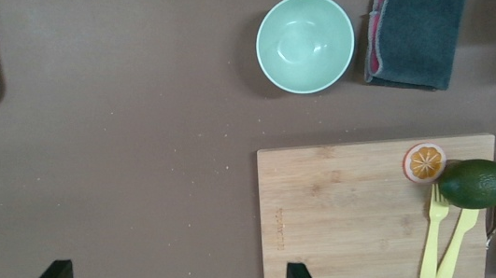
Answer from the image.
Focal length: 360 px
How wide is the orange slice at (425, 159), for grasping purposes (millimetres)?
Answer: 57 mm.
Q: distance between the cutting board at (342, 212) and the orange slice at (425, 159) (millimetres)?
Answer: 135 mm.
